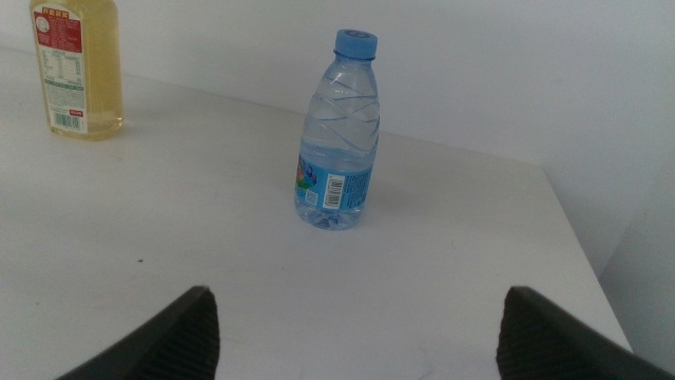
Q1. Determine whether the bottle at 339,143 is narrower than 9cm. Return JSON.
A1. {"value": true}

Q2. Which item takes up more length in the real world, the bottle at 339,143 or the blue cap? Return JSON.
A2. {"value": "bottle"}

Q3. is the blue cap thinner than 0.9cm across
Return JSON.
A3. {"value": false}

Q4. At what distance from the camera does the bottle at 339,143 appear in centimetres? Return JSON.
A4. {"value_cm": 38.2}

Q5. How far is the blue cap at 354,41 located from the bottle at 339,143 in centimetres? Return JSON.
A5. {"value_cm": 7.8}

